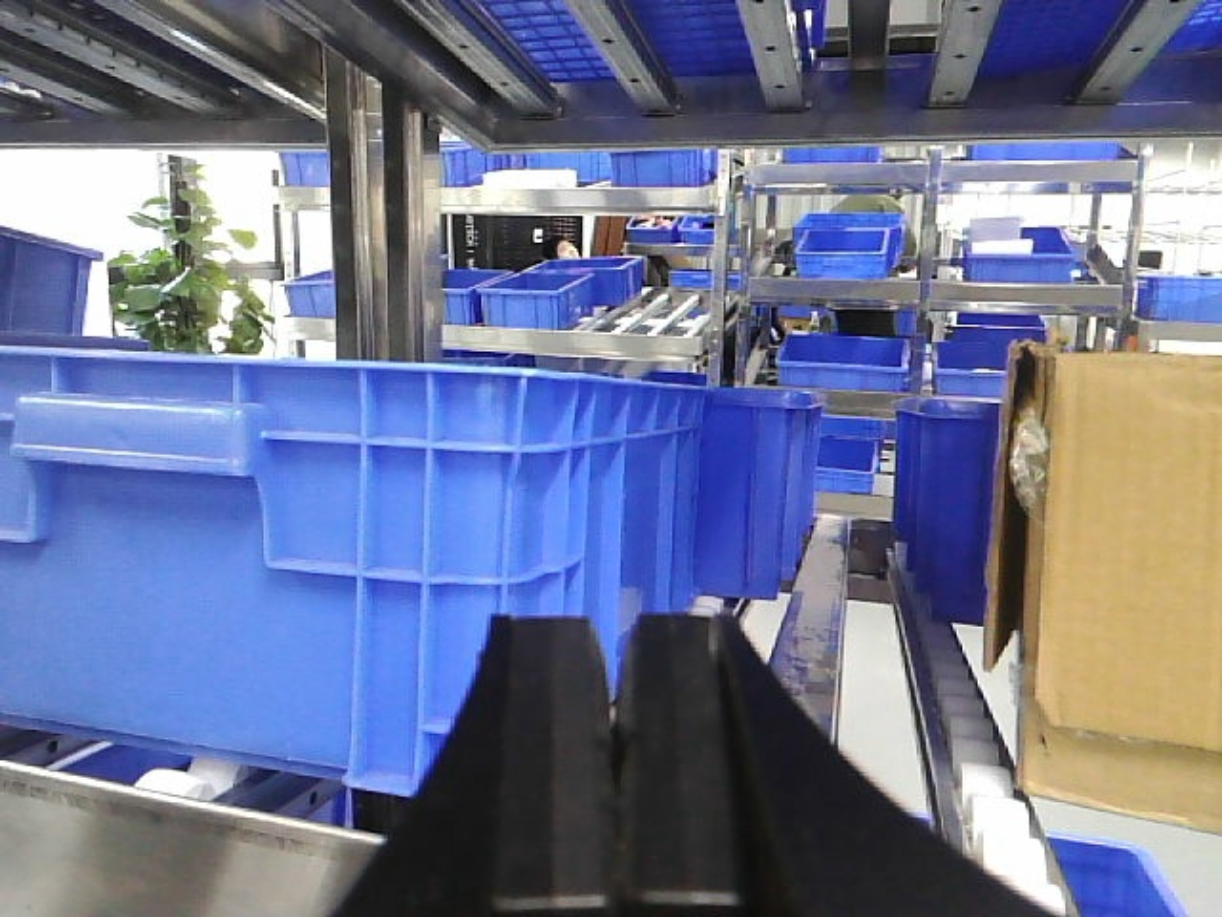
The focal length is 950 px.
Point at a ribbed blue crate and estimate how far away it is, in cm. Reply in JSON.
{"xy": [365, 554], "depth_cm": 34.8}
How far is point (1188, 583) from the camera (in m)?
0.383
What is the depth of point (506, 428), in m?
0.340
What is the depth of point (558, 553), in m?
0.378
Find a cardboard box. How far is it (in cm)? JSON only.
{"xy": [1127, 554], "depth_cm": 39.1}
